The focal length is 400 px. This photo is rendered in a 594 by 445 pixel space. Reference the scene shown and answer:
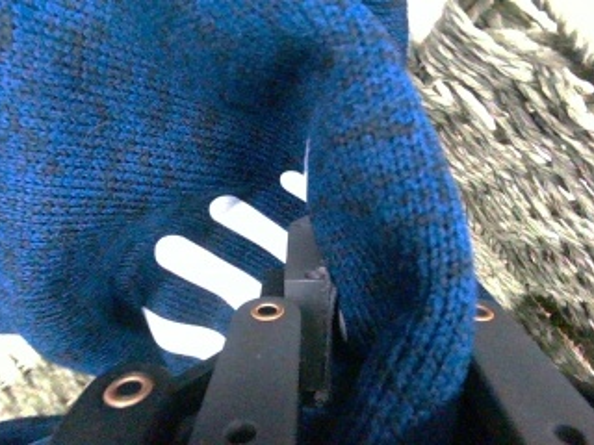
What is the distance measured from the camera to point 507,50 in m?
0.080

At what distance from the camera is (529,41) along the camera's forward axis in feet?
0.243

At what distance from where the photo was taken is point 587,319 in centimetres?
14.2

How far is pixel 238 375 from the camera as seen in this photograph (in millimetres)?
61

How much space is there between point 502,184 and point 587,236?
0.095 feet

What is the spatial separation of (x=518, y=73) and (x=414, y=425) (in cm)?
7.2

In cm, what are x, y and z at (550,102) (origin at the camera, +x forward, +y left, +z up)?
(8.1, -5.2, 2.5)

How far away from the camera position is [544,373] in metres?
0.058

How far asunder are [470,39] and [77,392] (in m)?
0.195

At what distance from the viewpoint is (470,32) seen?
85 mm

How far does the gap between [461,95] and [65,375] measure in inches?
7.40

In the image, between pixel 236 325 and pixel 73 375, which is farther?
pixel 73 375

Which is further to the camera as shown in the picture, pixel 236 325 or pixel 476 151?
pixel 476 151

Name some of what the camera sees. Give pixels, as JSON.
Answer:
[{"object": "blue knitted garment", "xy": [104, 167]}]

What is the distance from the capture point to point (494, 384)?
0.185 ft

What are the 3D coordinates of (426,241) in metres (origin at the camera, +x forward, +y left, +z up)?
(0.065, -0.021, -0.003)

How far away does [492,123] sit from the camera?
105 millimetres

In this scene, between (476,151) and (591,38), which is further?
(476,151)
